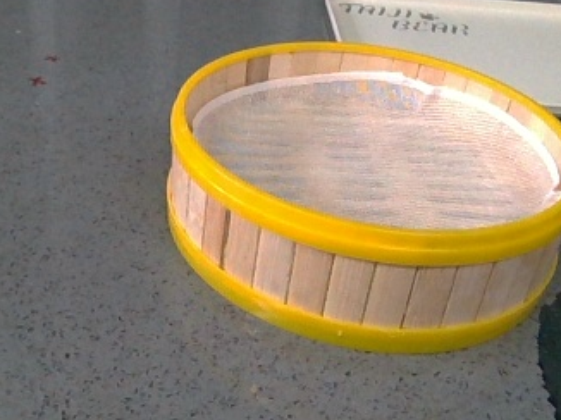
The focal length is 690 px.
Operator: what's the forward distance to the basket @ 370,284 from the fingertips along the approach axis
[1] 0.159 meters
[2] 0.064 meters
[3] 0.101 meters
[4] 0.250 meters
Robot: 1
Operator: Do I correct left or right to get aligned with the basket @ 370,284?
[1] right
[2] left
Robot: 1
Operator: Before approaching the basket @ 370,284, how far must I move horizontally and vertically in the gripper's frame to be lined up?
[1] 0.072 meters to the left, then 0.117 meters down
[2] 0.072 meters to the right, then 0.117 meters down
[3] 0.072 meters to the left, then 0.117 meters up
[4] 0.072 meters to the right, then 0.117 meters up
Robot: 2
